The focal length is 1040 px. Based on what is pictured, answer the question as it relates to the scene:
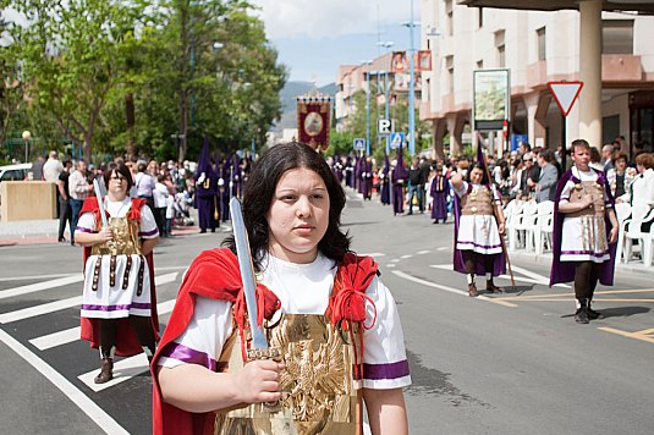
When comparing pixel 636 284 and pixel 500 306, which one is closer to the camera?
pixel 500 306

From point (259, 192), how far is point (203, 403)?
64cm

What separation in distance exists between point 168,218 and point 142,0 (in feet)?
68.8

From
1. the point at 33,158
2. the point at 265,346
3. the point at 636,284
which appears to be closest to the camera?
the point at 265,346

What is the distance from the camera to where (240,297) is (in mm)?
2889

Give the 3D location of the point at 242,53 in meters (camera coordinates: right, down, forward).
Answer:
(-5.15, -10.04, 63.45)

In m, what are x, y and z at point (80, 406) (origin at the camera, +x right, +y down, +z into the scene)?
(-1.81, 1.39, 7.64)

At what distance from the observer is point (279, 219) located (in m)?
2.99

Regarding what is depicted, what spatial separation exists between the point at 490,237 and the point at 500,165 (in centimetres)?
1546

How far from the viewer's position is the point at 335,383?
291cm

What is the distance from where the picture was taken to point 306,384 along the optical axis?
2857mm

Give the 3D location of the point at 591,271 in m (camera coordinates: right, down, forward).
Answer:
(2.91, 0.60, 11.52)

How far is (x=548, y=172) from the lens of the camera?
67.5 ft

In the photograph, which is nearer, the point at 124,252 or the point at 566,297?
the point at 124,252

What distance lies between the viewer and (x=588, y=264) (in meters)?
11.4

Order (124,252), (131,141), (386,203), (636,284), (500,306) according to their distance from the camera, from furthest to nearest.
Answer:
(131,141) → (386,203) → (636,284) → (500,306) → (124,252)

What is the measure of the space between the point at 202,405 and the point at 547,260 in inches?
647

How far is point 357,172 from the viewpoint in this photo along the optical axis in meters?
58.0

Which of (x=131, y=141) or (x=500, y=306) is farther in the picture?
(x=131, y=141)

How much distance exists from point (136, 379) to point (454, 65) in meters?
53.0

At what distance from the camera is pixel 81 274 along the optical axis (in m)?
17.0

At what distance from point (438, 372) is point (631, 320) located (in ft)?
12.2

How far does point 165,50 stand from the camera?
5123 cm
